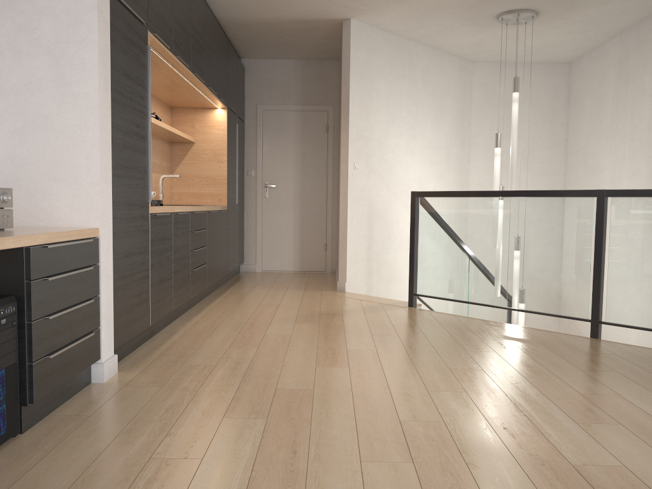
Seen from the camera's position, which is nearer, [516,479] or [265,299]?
[516,479]

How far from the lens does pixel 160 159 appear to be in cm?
562

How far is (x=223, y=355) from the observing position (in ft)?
10.7

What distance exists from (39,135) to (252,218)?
4.63 m

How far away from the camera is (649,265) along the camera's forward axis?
11.7 feet

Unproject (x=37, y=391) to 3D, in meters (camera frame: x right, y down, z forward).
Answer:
(-1.09, 0.56, 2.13)

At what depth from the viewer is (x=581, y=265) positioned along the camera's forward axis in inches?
153

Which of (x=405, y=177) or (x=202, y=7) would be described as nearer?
(x=202, y=7)

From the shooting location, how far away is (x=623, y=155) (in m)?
5.78

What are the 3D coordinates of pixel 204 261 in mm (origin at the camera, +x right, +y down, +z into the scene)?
(-1069, 149, 4974)

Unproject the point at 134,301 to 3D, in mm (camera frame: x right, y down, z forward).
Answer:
(-1080, 322, 3188)

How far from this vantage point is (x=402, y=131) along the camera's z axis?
6.19 metres

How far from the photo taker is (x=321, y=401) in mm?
2514

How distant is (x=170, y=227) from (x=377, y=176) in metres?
2.68

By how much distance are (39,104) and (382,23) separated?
3.89m

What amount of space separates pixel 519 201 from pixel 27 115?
323 cm

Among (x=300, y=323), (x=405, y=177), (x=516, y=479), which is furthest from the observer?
(x=405, y=177)

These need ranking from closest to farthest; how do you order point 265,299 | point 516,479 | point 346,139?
point 516,479, point 265,299, point 346,139

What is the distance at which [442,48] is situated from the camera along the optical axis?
6.54 meters

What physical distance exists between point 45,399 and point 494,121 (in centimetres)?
626

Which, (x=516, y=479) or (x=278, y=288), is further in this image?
(x=278, y=288)

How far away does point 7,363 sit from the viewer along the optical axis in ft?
6.53

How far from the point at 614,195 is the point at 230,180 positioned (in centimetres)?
390
